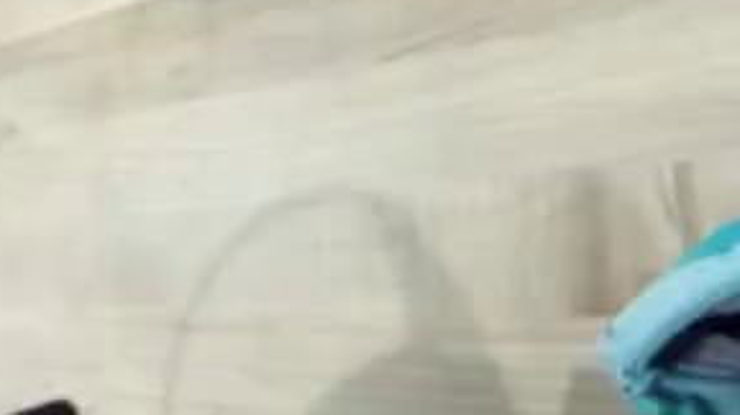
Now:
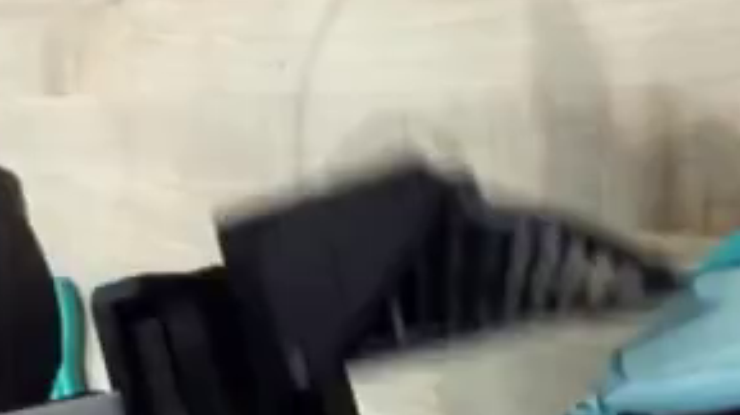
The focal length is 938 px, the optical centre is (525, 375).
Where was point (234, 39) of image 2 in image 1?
[134, 160]
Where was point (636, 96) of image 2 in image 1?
[560, 179]
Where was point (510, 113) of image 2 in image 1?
[429, 209]
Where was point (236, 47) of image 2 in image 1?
[137, 168]
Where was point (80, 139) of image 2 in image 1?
out of view
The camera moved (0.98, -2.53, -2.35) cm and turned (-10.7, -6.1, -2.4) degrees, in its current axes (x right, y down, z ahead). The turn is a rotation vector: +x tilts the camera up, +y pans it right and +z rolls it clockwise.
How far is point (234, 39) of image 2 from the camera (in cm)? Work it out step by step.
Same point in image 1: (134, 160)
Lens distortion: small
With the camera's turn undone = (134, 160) rotated by (10.7, 6.1, 2.4) degrees = (239, -38)
Parallax in y = -38 - 39 = -77 px
Pixels from centre = -38 - 375 = -413 px
Depth = (focal length * move down - pixels from centre * move ahead) / parallax = (938 * (-2.53) - (-413) * (-2.35)) / (-77) = (-2373.14 - 970.55) / (-77) = -3343.69 / (-77) = 43.4 cm
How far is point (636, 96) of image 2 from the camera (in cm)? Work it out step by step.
Same point in image 1: (560, 179)
Lens distortion: small
With the camera's turn undone = (560, 179) rotated by (10.7, 6.1, 2.4) degrees = (679, -13)
Parallax in y = -13 - 96 = -109 px
Pixels from centre = -13 - 375 = -388 px
Depth = (focal length * move down - pixels from centre * move ahead) / parallax = (938 * (-2.53) - (-388) * (-2.35)) / (-109) = (-2373.14 - 911.8) / (-109) = -3284.94 / (-109) = 30.1 cm
